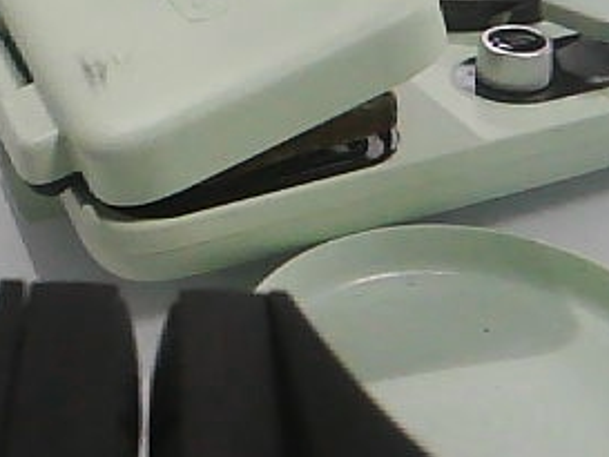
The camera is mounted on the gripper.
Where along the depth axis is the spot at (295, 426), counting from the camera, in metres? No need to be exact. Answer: 0.09
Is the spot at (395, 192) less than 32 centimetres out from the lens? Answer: No
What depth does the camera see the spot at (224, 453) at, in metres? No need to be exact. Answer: 0.09
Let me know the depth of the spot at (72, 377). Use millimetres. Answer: 96
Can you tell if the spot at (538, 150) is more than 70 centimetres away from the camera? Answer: No
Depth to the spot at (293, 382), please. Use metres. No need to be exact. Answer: 0.10
